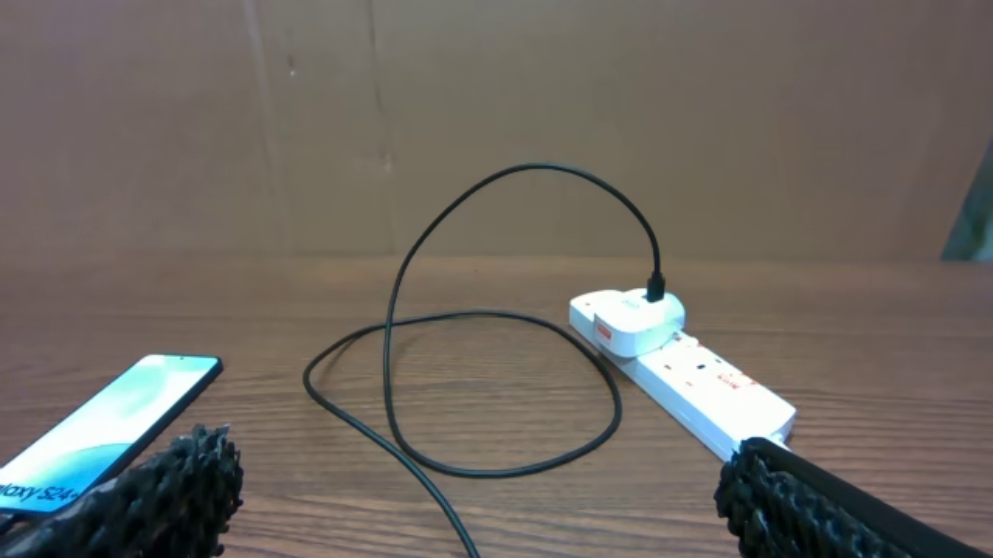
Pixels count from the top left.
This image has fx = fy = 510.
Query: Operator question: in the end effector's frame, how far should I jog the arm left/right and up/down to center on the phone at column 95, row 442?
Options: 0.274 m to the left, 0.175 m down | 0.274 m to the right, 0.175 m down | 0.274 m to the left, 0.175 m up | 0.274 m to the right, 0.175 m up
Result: 0.274 m to the left, 0.175 m down
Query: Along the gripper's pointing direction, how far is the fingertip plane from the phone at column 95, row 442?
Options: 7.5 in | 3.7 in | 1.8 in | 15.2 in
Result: 7.5 in
